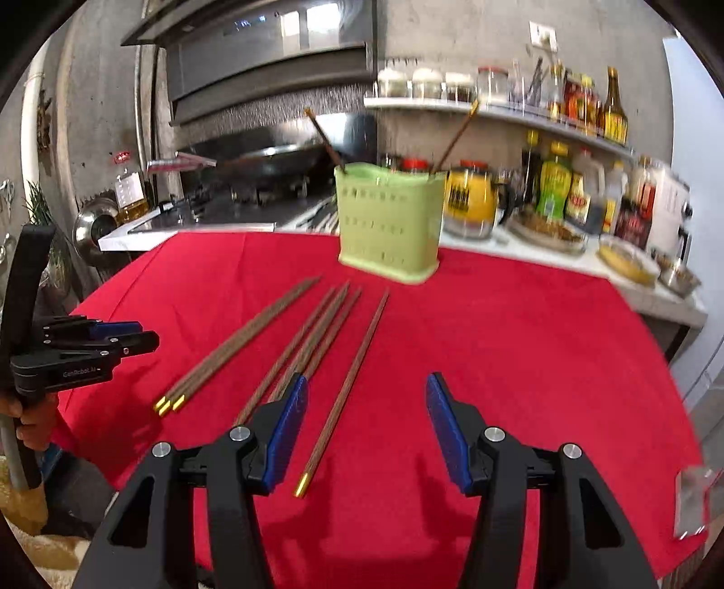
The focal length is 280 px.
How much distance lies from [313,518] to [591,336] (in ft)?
1.149

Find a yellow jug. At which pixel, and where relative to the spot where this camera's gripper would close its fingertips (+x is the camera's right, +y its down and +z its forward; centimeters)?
(468, 201), offset (18.1, -22.7, 31.4)

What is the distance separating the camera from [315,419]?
0.201m

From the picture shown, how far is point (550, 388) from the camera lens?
211 millimetres

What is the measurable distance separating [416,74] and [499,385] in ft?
2.454

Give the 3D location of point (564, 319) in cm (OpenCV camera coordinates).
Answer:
(25.3, 1.1, 29.0)

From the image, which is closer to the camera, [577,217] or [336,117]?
[577,217]

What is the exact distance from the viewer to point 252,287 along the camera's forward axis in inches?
14.05

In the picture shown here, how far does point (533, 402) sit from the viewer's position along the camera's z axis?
0.661 feet

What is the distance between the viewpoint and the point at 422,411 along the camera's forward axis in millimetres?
206

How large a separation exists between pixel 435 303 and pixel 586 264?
0.395 meters

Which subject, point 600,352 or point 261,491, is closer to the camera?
point 261,491

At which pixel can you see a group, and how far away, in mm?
[312, 340], 269 mm

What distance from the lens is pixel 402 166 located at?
737mm

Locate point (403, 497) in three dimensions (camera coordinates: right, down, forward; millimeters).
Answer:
(25, 121, 150)

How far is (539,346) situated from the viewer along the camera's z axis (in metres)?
0.255

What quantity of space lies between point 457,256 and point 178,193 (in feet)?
4.291

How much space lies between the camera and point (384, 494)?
0.152m

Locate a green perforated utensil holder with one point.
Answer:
(390, 222)

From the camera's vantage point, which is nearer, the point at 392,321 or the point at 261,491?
the point at 261,491
